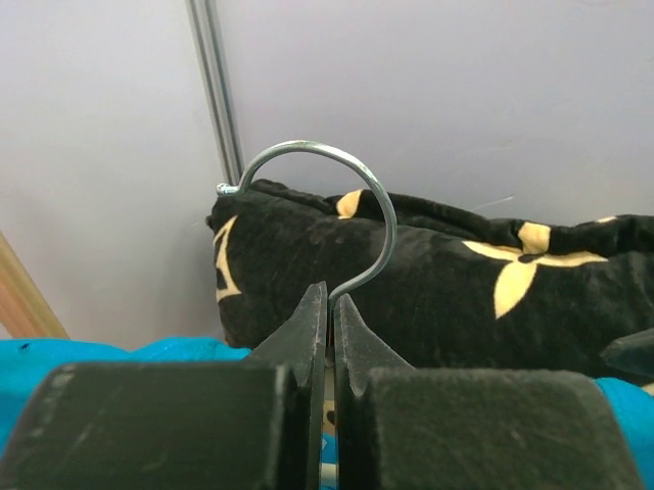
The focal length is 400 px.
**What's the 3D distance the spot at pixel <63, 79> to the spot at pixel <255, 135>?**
0.283 m

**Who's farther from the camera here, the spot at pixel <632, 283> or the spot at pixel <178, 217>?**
The spot at pixel <178, 217>

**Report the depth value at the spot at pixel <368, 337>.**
0.097 m

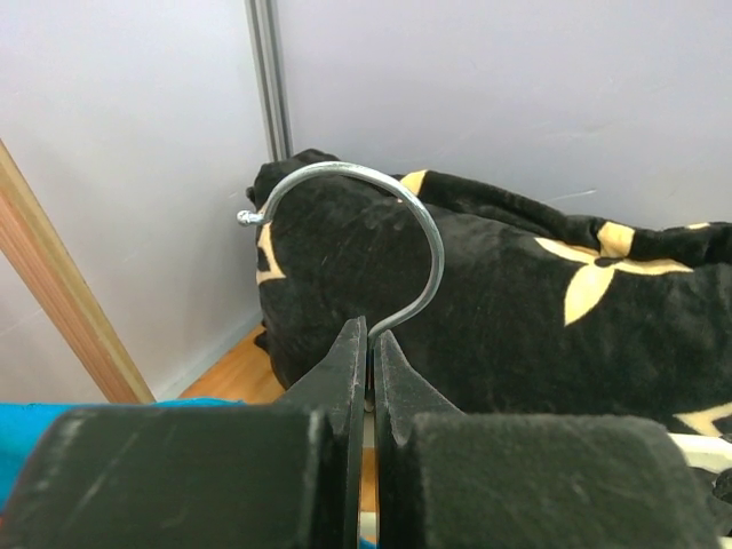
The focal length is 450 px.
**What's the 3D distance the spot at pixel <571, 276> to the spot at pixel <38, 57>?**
0.552 m

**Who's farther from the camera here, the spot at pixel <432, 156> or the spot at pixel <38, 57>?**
The spot at pixel <432, 156>

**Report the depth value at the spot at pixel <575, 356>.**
0.389 m

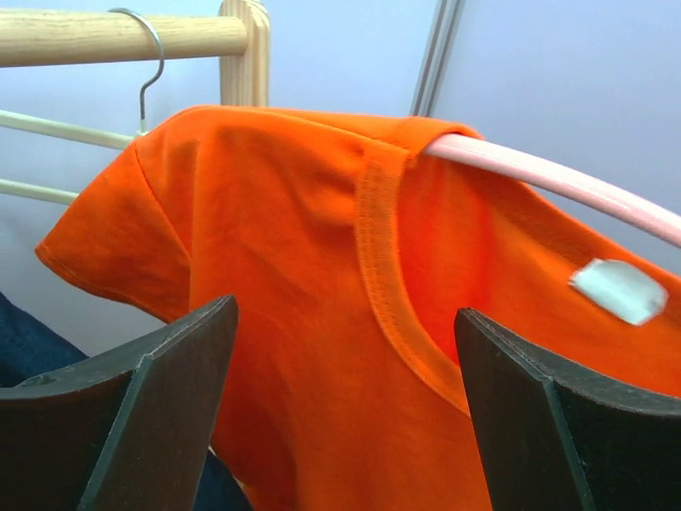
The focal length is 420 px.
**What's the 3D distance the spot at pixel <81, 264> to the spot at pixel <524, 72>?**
0.619 m

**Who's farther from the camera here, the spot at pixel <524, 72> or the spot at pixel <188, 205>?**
The spot at pixel <524, 72>

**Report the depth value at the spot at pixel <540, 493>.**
0.082 m

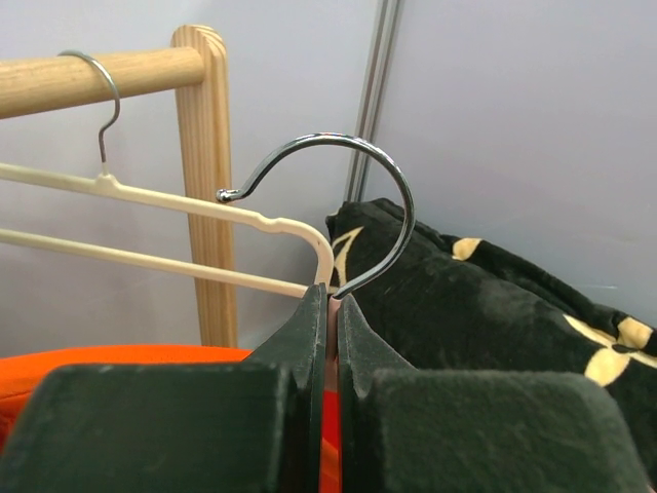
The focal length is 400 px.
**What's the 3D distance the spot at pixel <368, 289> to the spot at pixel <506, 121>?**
0.323 m

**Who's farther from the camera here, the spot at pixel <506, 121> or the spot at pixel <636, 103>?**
The spot at pixel <506, 121>

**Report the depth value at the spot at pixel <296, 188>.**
0.711 m

